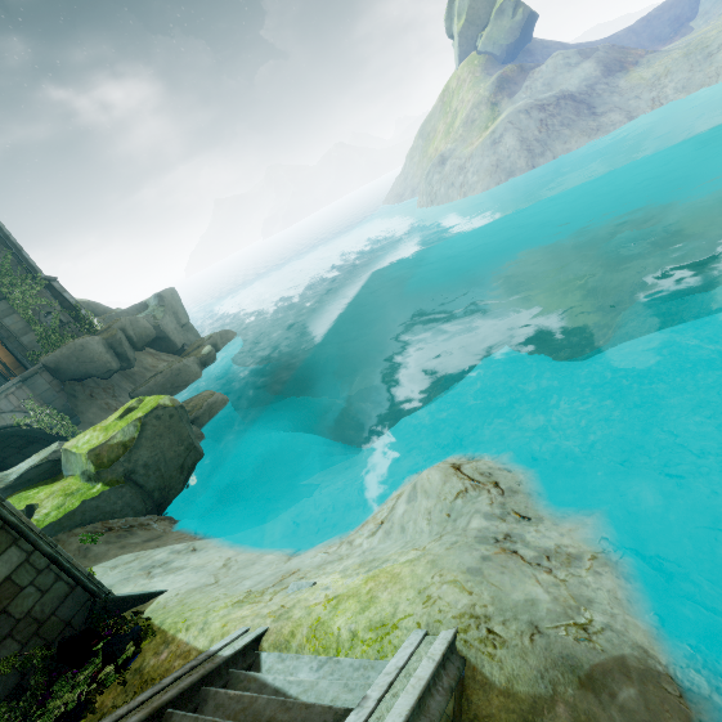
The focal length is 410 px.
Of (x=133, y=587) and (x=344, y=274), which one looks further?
(x=344, y=274)

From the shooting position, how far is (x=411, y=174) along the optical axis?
6406 cm

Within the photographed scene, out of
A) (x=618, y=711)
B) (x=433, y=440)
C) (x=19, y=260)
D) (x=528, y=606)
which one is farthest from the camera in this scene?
(x=19, y=260)

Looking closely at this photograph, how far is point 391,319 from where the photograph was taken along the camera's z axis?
123ft

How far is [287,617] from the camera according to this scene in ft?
17.9

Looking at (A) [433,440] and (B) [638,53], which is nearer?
(A) [433,440]

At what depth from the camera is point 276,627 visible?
529 cm

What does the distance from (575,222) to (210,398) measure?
25.8 m

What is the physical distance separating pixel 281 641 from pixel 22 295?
27.1 meters

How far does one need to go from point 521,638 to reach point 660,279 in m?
21.9

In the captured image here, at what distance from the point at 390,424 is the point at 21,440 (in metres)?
18.4

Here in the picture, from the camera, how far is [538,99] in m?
35.4

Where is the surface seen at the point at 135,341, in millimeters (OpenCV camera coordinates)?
(-14578, -1245, 27288)

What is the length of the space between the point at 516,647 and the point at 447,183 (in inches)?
1645

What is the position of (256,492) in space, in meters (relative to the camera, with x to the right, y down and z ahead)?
(-3.27, 4.14, 13.05)

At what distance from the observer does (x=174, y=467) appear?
41.3ft

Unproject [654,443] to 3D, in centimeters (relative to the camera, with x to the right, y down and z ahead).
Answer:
(512, 144, 699)

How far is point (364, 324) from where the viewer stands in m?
42.5

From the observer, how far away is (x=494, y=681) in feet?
12.3

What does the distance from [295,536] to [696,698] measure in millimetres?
7404

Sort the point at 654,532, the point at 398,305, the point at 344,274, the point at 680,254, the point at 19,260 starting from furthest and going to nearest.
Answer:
the point at 344,274, the point at 398,305, the point at 19,260, the point at 680,254, the point at 654,532

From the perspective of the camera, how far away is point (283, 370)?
3505 cm
